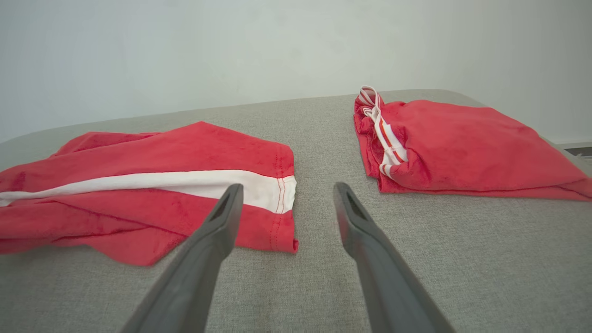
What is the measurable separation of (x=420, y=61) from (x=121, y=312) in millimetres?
730

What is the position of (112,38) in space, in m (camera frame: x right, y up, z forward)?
(-0.440, 0.349, 0.520)

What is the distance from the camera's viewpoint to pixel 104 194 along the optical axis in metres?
0.184

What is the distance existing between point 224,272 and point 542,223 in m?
0.263

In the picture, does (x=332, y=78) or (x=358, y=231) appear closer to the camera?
(x=358, y=231)

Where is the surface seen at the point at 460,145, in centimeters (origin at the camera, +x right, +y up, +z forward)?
(15.2, 3.5, 20.6)

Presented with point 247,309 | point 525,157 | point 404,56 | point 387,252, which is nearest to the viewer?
point 387,252

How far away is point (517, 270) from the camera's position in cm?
15.5

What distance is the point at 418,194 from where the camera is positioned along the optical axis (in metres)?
0.210

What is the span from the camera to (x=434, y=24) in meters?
0.520

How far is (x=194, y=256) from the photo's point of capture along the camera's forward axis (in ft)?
0.231

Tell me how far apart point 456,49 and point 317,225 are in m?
0.646

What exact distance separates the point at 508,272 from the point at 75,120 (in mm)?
955

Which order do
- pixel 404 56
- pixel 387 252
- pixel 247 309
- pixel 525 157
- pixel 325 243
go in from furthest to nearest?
pixel 404 56, pixel 525 157, pixel 325 243, pixel 247 309, pixel 387 252

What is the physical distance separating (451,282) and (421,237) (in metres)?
0.038

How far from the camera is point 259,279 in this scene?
0.546 ft

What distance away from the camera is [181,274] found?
6.4cm

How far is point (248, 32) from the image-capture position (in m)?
0.524

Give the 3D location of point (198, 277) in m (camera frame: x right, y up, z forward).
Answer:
(-0.029, -0.027, 0.066)

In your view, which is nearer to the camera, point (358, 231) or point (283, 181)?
point (358, 231)

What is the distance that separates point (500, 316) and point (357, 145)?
197 mm

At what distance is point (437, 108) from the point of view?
0.934ft
